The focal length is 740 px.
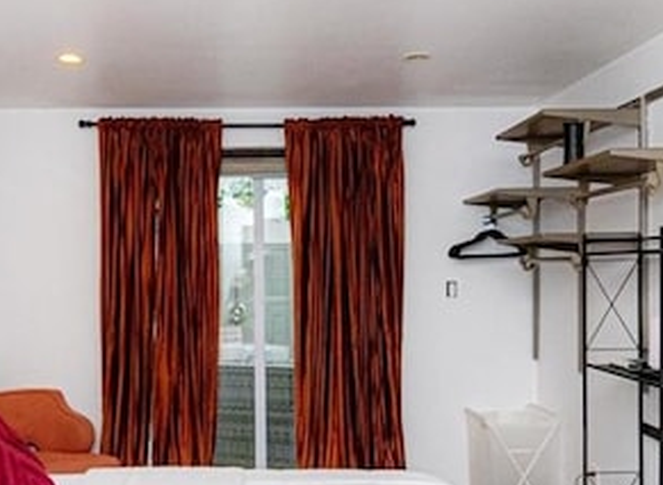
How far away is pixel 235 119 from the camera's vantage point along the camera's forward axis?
4.21 metres

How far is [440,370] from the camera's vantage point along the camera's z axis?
167 inches

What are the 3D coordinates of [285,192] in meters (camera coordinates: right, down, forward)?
(-0.26, -0.27, 4.29)

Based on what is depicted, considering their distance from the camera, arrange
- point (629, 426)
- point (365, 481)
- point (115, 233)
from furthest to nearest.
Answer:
point (115, 233), point (629, 426), point (365, 481)

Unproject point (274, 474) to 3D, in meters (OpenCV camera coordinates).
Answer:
(-0.21, 0.87, 2.66)

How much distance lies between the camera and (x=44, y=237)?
410cm

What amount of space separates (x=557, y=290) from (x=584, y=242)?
73 cm

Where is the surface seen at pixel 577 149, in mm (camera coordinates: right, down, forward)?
(1106, -405, 3455)

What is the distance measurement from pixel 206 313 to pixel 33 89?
1414 mm

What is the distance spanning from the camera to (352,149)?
414cm

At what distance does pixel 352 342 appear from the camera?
4.01 metres

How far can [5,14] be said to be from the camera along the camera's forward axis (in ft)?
9.02

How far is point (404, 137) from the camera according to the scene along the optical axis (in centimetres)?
427

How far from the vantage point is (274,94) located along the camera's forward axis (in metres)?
3.94

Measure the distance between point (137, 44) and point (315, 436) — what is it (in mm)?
2170

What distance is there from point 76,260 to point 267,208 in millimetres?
1114

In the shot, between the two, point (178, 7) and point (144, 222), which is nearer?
point (178, 7)

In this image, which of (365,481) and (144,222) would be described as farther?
(144,222)

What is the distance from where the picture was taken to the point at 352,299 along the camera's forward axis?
4.04m

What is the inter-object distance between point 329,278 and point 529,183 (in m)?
1.28

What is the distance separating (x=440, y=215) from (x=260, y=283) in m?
1.10

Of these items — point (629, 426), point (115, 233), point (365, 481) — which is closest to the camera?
point (365, 481)
